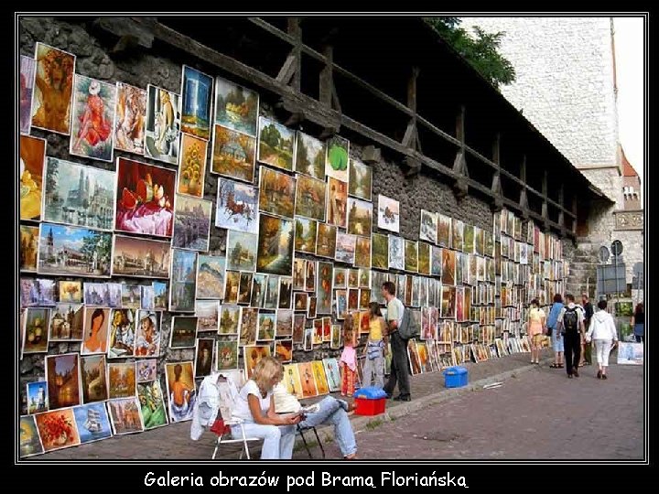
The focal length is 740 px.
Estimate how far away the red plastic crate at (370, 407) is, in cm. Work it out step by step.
Edge pixels: (354, 407), (385, 407)
Actual size ≈ 35.4 cm
Apparent size = 385 − 354 = 31 px
Distance from the camera = focal length × actual size ÷ apparent size = 740 × 35.4 ÷ 31 = 845.0 cm
